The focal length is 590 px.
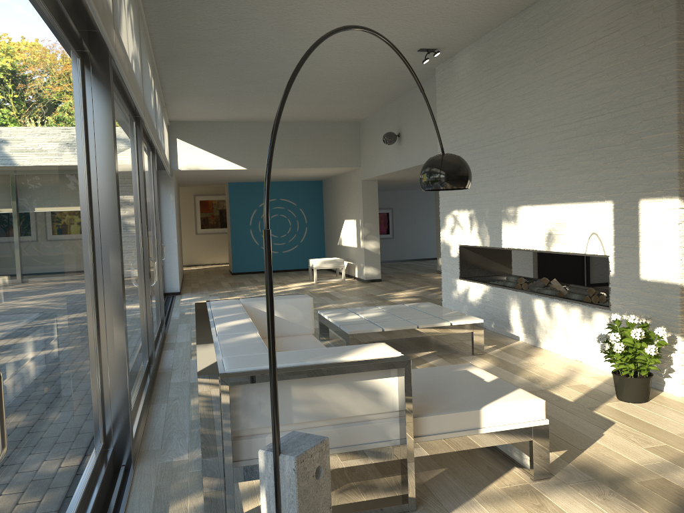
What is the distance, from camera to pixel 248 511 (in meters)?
2.52

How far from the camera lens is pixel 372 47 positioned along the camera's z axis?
20.7ft

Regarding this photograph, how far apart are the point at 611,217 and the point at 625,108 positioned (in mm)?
780

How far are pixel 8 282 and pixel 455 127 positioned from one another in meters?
5.87

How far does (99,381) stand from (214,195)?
15.1m

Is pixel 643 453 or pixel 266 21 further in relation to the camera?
pixel 266 21

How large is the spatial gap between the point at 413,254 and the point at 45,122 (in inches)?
574

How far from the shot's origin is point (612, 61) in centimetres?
427

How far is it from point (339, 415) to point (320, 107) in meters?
7.72

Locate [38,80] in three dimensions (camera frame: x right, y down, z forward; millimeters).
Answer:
(-1050, -582, 2049)

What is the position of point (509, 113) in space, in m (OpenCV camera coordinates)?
(1.60, -1.30, 5.66)

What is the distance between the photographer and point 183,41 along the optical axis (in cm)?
588

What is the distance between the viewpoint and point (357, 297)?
9.25 meters

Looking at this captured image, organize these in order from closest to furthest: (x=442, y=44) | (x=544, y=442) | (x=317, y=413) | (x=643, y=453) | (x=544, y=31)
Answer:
(x=317, y=413) → (x=544, y=442) → (x=643, y=453) → (x=544, y=31) → (x=442, y=44)

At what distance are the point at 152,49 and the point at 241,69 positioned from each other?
122cm

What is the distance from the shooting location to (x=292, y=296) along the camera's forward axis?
4.52 meters

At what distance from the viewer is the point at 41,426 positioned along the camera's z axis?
186 cm

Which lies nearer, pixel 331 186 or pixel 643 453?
pixel 643 453

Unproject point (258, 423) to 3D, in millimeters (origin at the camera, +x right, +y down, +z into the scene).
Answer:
(-334, 700, 2381)

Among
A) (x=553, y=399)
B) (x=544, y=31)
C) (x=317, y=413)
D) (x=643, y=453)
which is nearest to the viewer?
(x=317, y=413)

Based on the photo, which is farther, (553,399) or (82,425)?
(553,399)

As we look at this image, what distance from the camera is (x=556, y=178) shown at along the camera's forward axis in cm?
499

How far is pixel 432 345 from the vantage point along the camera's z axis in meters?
5.64
